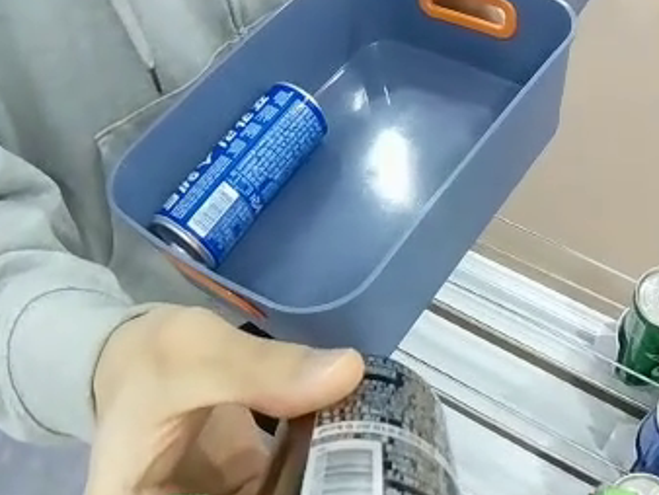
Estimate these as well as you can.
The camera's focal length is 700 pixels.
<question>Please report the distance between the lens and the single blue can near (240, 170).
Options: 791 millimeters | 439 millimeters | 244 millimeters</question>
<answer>439 millimeters</answer>
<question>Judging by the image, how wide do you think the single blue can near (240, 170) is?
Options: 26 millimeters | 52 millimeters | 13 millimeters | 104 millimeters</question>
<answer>52 millimeters</answer>
